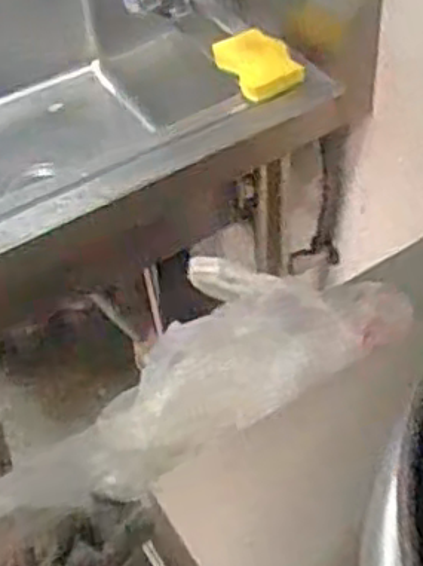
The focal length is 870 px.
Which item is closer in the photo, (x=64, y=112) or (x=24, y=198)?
(x=24, y=198)

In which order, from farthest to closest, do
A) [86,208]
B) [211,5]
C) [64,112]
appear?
[64,112], [211,5], [86,208]

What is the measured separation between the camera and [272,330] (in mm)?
558

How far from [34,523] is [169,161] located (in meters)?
0.433

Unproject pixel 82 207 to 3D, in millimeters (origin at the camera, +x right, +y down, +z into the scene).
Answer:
(-127, -75, 858)

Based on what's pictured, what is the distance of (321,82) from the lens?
978mm

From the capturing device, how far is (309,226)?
119.4 cm

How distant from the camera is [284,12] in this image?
1.029 m

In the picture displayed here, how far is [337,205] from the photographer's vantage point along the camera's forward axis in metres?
1.217

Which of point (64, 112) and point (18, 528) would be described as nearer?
point (18, 528)

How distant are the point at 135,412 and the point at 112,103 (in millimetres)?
798

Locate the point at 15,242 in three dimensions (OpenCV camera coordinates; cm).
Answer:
(-18.6, -4.0, 83.8)

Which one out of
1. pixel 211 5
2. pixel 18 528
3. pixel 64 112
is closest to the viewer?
pixel 18 528

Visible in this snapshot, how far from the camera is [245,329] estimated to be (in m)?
0.565

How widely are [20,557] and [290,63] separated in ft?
2.027

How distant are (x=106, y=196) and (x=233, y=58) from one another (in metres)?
0.235

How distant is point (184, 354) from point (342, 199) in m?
0.685

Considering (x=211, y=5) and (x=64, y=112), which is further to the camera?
(x=64, y=112)

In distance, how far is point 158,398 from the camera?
1.911ft

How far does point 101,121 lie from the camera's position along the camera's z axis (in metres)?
1.293

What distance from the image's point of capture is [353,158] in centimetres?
111.3

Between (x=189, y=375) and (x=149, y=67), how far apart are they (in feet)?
2.917

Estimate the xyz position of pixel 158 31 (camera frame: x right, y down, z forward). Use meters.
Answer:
(-0.082, -0.383, 1.298)
